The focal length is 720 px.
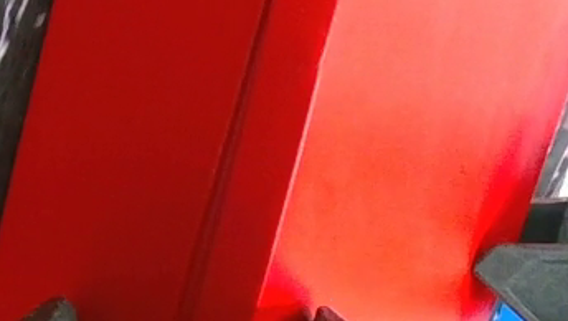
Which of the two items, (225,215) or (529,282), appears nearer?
(225,215)

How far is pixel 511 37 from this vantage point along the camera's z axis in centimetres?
21.0

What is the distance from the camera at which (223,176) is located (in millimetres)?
126

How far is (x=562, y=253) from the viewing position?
0.804 feet

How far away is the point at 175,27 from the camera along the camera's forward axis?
0.13m

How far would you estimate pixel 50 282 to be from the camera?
0.14 meters

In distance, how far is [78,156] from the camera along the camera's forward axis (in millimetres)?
143

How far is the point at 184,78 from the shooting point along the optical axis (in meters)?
0.13

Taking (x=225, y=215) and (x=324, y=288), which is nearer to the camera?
(x=225, y=215)

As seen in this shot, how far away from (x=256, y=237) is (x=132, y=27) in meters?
0.05

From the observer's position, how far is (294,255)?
0.13 m

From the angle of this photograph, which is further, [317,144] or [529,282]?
[529,282]

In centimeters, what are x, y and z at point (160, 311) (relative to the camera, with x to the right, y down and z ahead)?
(-2.3, 2.8, 12.9)

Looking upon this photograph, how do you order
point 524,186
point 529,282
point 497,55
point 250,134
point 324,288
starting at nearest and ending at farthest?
point 250,134, point 324,288, point 497,55, point 529,282, point 524,186

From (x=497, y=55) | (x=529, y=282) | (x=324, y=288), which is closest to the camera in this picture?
(x=324, y=288)

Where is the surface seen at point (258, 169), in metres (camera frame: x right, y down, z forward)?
(-0.005, 0.002, 0.124)

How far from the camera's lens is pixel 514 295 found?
247mm

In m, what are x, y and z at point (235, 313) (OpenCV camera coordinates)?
(-0.009, 0.027, 0.124)

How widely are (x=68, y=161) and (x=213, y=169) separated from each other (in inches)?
1.43

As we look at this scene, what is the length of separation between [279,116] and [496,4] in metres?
0.09

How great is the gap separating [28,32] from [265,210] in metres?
0.07

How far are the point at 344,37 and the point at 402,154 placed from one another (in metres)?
0.04

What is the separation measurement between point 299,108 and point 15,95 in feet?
0.23
